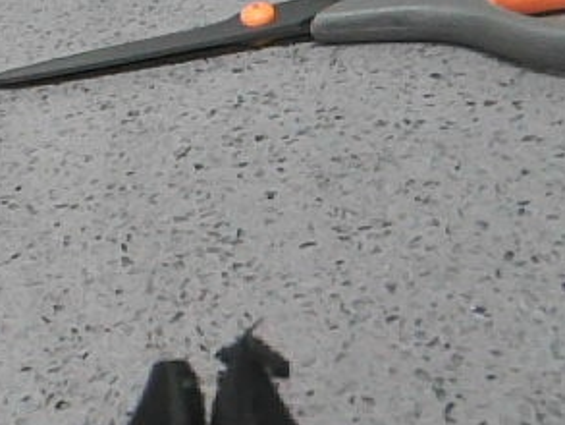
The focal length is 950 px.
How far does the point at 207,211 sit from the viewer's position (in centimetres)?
21.5

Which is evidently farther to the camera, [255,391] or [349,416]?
[349,416]

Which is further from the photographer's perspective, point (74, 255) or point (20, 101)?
point (20, 101)

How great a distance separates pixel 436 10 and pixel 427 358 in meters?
0.117

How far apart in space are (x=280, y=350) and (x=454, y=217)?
0.165ft

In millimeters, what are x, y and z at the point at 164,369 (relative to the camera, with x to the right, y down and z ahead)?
(-14, 18, 109)

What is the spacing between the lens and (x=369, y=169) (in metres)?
0.221

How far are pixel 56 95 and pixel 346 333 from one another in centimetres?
12.3

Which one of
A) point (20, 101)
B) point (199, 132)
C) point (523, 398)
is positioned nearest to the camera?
point (523, 398)

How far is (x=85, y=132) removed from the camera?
9.72 inches

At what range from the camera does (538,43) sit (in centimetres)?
24.2

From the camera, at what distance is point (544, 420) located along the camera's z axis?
16.4 cm

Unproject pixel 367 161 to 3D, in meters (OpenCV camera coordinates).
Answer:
(0.020, -0.012, 0.223)

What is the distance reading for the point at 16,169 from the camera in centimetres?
23.7

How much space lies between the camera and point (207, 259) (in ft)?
0.665

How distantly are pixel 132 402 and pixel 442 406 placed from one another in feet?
0.181

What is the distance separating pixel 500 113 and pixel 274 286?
0.077 meters

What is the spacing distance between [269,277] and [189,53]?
0.325 feet

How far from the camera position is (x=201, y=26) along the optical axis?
10.88 inches

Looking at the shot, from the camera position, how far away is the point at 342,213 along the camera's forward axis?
0.210m

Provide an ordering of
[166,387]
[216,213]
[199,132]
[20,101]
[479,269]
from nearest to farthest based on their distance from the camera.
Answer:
[166,387], [479,269], [216,213], [199,132], [20,101]

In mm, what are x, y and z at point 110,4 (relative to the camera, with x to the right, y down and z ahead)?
(-56, -68, 304)

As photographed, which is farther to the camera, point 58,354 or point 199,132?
point 199,132
